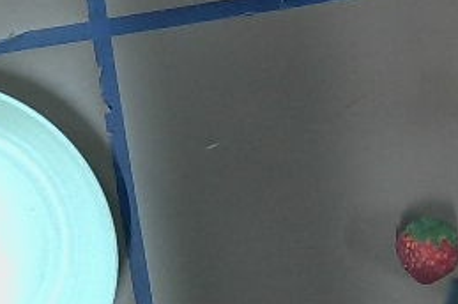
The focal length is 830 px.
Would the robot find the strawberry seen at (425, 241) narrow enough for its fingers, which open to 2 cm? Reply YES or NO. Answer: NO
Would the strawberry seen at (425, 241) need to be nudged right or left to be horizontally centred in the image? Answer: Left
